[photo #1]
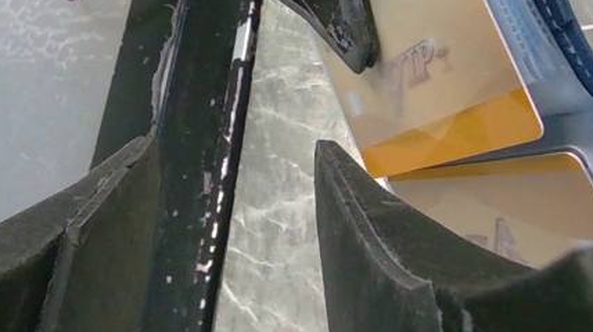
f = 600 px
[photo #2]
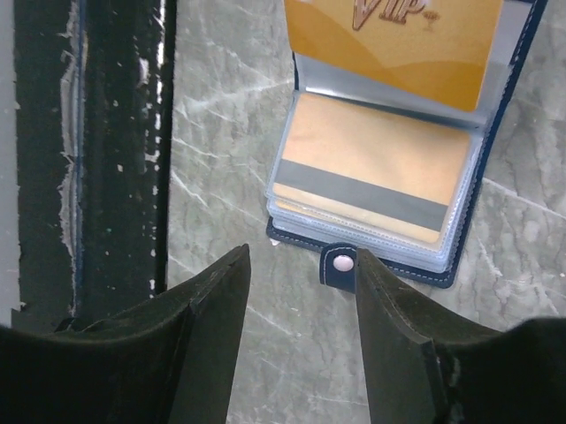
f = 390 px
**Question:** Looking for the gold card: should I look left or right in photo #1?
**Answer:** right

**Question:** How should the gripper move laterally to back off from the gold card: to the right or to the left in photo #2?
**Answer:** left

